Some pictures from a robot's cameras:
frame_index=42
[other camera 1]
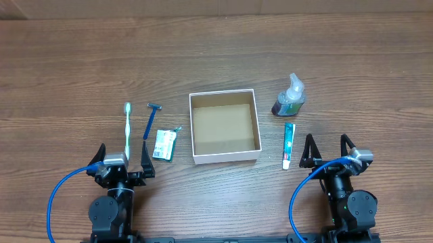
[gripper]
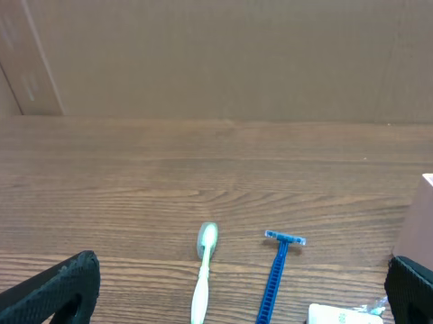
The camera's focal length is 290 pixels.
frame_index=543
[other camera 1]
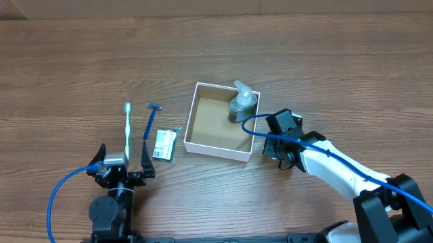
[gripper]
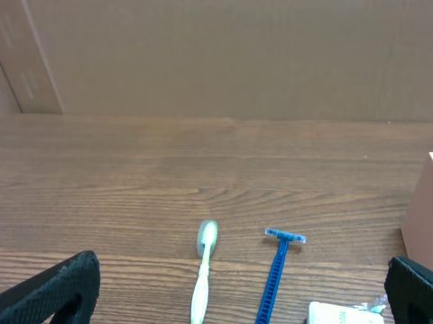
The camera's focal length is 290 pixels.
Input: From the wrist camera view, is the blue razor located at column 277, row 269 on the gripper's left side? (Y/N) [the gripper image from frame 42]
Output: N
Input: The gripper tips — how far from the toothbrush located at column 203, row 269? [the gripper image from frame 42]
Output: roughly 194 millimeters
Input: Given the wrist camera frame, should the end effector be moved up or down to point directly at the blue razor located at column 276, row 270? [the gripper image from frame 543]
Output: down
